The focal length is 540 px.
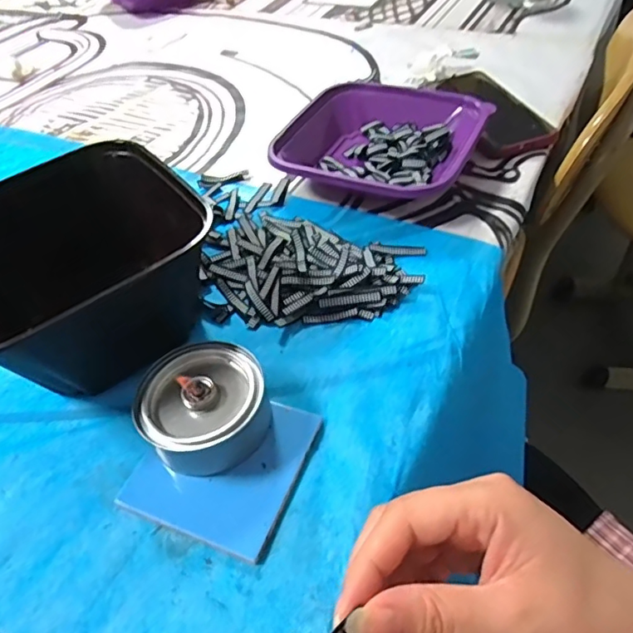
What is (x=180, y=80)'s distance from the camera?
0.865 meters

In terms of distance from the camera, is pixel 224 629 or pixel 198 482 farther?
pixel 198 482

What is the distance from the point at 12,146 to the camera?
77.1 cm

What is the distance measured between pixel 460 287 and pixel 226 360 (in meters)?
0.206

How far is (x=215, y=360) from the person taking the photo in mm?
370

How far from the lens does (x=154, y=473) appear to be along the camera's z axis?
0.357 meters

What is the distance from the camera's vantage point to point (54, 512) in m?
0.349

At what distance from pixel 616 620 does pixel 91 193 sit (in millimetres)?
462

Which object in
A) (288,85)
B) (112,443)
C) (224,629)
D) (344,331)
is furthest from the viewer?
(288,85)

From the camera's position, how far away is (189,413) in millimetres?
349

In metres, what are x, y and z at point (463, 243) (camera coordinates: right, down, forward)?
(0.134, -0.067, 0.491)

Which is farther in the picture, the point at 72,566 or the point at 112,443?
the point at 112,443

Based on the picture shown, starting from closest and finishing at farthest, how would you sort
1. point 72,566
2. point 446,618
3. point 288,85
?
point 446,618 → point 72,566 → point 288,85

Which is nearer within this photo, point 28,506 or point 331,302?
point 28,506

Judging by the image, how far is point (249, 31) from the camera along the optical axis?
0.998 m

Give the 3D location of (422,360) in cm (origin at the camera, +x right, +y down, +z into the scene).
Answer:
(7.9, 3.2, 39.9)

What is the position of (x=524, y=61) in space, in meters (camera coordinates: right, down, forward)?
(0.302, -0.371, 0.779)

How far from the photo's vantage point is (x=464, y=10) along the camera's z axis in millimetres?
936

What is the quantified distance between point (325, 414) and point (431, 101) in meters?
0.420

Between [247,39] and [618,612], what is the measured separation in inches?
39.67

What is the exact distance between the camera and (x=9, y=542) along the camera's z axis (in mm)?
339

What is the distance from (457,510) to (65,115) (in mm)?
840

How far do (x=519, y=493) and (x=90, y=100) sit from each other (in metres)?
0.875
